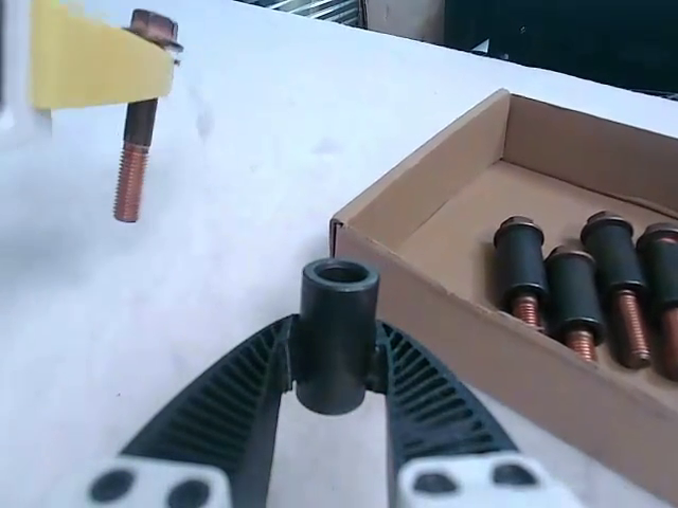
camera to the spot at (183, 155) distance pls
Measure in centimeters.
29.9 cm

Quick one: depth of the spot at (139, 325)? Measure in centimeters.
20.4 cm

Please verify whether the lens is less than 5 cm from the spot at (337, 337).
No

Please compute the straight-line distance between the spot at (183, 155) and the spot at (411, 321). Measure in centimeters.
19.1 cm

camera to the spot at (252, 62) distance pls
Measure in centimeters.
40.1 cm

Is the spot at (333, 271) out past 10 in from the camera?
No

